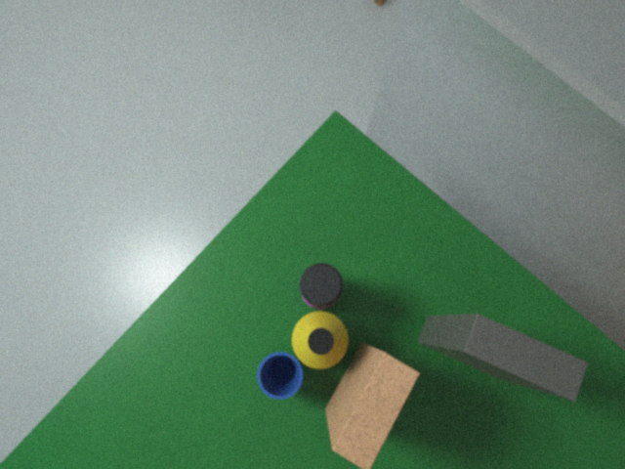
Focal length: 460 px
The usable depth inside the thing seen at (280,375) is 64 millimeters.
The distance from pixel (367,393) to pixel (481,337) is 130 millimeters.
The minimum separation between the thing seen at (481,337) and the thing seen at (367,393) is 51 millimeters.
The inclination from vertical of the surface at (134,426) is 90°.
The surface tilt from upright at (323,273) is 90°.
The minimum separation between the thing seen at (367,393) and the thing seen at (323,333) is 24 millimeters.
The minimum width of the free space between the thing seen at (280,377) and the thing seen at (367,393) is 50 millimeters.
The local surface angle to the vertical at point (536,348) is 90°.
